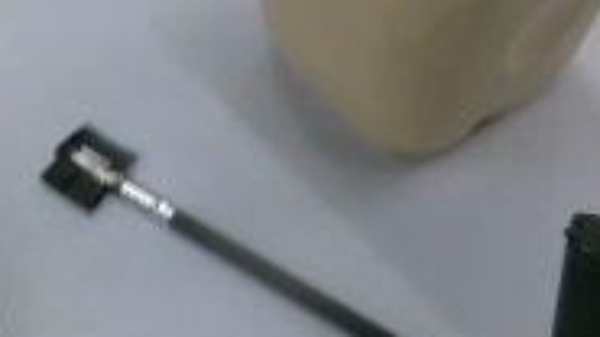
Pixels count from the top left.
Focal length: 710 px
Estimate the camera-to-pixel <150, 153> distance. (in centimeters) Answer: 22.9
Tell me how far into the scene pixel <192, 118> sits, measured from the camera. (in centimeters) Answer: 23.7
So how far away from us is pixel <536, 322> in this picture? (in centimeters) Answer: 20.1
